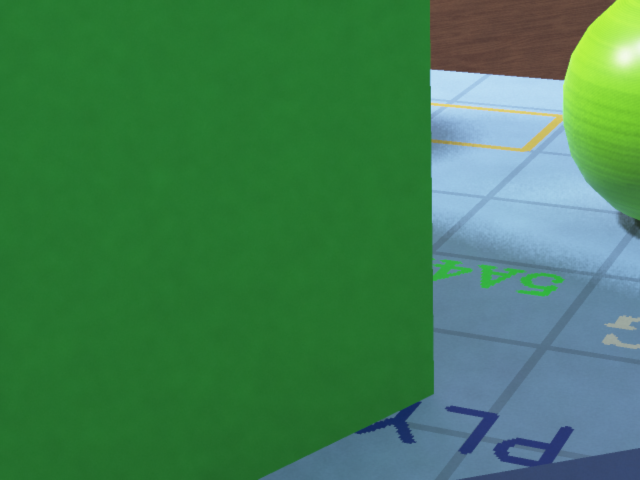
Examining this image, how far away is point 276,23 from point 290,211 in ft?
0.125

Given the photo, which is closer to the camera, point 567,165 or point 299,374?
point 299,374

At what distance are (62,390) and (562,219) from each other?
0.215 m

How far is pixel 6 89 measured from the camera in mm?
252

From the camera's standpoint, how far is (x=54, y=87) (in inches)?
10.17

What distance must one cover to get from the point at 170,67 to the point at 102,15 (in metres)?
0.018

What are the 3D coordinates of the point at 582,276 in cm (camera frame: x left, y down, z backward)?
(-7.1, 1.0, -41.1)

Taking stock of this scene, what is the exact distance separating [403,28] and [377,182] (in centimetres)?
3.2

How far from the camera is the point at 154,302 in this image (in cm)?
28.5

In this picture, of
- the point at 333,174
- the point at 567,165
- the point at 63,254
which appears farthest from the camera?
the point at 567,165

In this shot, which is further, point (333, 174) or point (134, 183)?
point (333, 174)

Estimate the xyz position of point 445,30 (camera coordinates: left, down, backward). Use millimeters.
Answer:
(-287, -479, -3496)

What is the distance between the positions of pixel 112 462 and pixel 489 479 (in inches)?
2.83

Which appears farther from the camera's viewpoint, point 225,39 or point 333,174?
point 333,174

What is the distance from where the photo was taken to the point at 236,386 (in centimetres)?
30.5

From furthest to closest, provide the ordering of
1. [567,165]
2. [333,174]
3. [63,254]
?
[567,165]
[333,174]
[63,254]

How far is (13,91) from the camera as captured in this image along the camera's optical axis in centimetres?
25.3

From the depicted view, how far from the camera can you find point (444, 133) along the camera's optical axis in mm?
537

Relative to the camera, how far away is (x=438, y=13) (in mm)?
3475

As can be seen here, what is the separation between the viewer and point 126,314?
28.1 cm

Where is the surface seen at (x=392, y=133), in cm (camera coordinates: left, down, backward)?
(-1.5, -2.2, -31.9)

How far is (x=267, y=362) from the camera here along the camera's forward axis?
309mm
